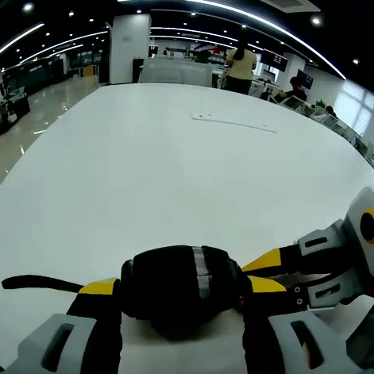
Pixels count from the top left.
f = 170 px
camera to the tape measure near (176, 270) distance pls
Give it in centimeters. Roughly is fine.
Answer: approx. 8 centimeters
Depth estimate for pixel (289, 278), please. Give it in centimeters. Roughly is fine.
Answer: approx. 15 centimeters
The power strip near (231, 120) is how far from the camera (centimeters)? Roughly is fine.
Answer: approx. 44 centimeters
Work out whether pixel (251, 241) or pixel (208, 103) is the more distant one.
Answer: pixel (208, 103)
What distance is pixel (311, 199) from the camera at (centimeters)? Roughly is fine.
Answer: approx. 25 centimeters
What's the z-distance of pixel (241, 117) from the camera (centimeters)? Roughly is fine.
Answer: approx. 48 centimeters
